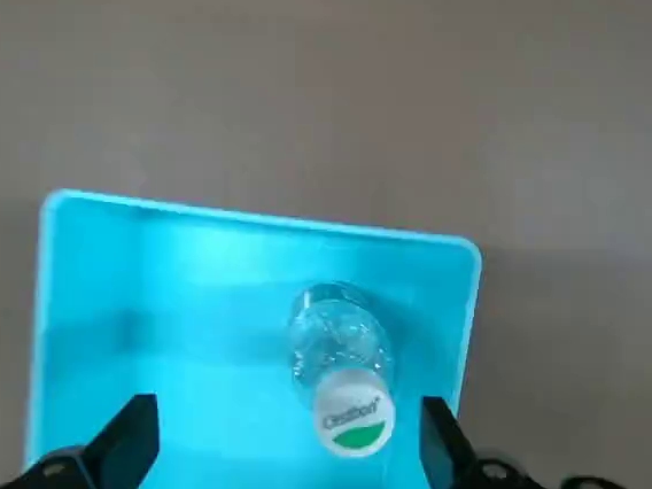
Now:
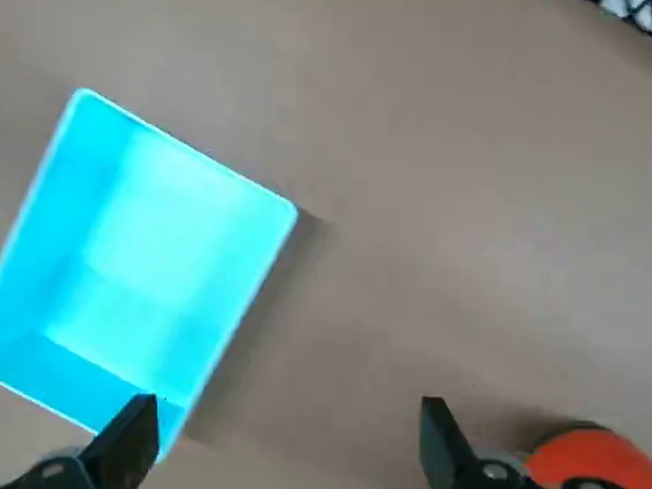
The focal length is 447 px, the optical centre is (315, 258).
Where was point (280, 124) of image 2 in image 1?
[352, 134]
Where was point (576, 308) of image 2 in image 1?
out of view
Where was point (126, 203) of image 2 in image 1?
[171, 337]
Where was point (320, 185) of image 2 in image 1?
[443, 198]
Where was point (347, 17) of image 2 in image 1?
out of view
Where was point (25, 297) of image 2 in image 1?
out of view
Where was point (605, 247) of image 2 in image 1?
out of view
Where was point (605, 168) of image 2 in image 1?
out of view
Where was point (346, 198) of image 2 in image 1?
[486, 201]
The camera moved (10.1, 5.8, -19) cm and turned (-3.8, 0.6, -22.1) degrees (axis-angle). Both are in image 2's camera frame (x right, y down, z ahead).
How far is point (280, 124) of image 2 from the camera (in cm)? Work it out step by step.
Same point in image 1: (352, 134)
Lens distortion: small
With the camera's turn undone = (352, 134) rotated by (3.8, -0.6, 22.1) degrees = (399, 125)
Shift in x = 399 - 280 = 119 px
Pixels from centre = 399 - 315 = 84 px
Depth = (focal length · move right - pixels from centre · move ahead) / shift = (447 · 10.1 - 84 · (-19)) / 119 = (4514.7 - (-1596)) / 119 = 6110.7 / 119 = 51.4 cm
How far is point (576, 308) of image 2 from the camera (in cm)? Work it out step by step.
Same point in image 1: out of view, so can't triangulate
Depth by eye ≈ 54.4 cm
